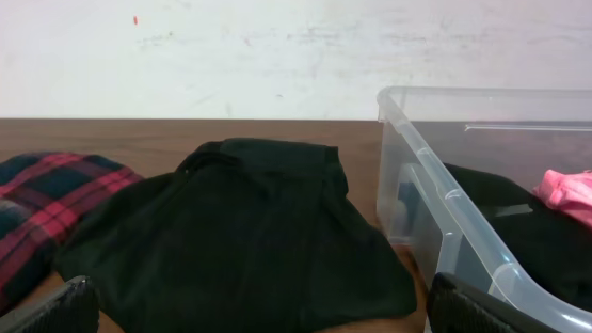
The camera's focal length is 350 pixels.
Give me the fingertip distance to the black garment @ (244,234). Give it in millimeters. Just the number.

200

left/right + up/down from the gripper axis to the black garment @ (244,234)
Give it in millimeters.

left by 9 and down by 106

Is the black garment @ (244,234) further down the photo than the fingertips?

no

